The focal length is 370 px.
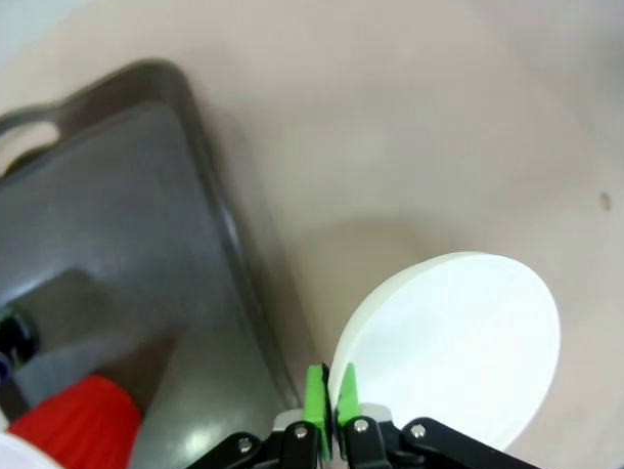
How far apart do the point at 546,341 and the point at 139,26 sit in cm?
29.1

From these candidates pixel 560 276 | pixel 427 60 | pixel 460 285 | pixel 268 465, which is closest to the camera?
pixel 268 465

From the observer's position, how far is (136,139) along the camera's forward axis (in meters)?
0.205

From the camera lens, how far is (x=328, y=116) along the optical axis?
0.204 meters

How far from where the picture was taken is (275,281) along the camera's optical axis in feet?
0.738

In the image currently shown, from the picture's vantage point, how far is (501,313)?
0.156 meters

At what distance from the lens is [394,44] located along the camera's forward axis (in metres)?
0.194

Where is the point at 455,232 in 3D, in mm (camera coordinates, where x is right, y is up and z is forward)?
(89, 1, 218)

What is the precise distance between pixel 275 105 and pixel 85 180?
133 mm

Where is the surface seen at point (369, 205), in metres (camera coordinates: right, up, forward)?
(0.034, 0.017, 0.215)

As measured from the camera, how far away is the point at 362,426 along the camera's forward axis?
100mm

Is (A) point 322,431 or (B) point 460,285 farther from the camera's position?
(B) point 460,285

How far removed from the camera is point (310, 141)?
207 mm

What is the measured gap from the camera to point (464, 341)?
0.166 meters

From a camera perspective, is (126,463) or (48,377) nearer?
(126,463)

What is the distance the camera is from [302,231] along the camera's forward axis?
0.218 m

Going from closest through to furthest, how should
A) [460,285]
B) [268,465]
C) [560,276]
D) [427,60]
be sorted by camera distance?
[268,465]
[460,285]
[427,60]
[560,276]

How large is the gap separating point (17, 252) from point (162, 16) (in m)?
0.198

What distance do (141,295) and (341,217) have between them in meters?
0.138

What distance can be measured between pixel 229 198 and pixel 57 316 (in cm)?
16.5

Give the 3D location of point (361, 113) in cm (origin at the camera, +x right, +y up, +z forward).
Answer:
(2.8, 6.9, 20.3)

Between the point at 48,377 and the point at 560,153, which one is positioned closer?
the point at 560,153

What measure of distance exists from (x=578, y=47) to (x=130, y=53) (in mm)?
302
